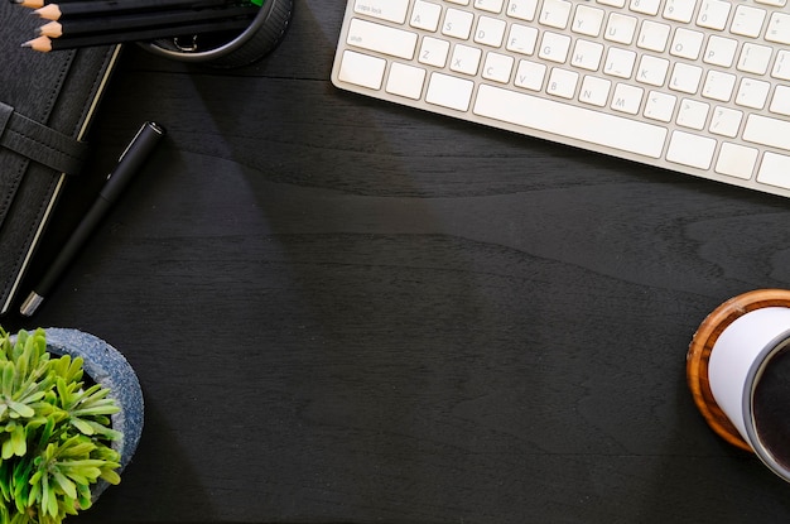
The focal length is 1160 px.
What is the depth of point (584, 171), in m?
0.68
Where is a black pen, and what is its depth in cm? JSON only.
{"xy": [97, 208], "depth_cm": 68.2}
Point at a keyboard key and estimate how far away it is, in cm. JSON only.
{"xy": [572, 120], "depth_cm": 66.6}
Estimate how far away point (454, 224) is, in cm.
68.8
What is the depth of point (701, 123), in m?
0.66
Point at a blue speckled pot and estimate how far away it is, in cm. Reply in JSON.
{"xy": [110, 379], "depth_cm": 63.9}
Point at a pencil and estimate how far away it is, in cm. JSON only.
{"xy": [135, 34], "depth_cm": 58.7}
